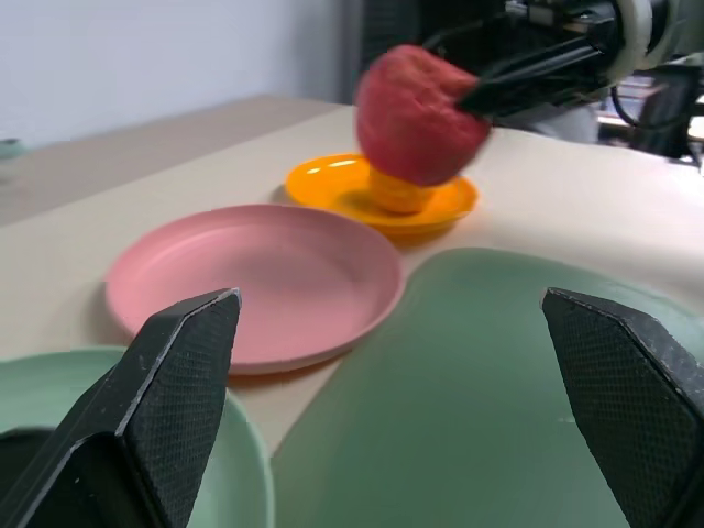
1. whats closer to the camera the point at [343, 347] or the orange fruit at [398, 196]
Going with the point at [343, 347].
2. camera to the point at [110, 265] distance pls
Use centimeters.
Roughly 32.3 centimeters from the viewpoint.
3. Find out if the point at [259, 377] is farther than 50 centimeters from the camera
no
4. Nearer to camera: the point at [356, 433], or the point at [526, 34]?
The point at [356, 433] is the nearer one.
